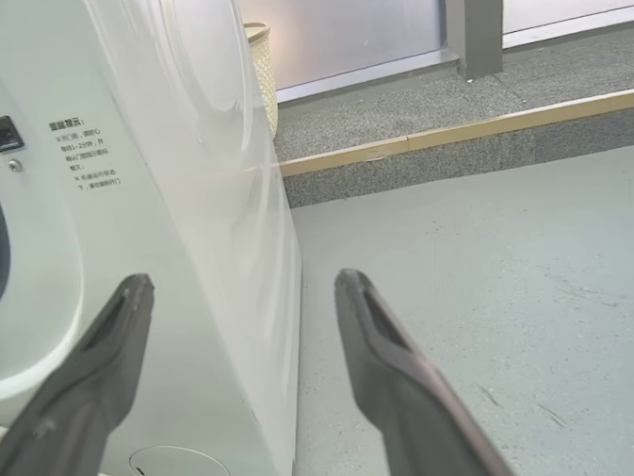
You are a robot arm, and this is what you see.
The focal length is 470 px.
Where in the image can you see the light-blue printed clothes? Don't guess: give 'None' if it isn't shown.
None
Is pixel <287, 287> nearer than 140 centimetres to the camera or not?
Yes.
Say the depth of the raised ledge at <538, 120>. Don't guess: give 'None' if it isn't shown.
95.6 centimetres.
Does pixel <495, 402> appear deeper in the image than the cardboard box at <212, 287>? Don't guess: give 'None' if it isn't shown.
None
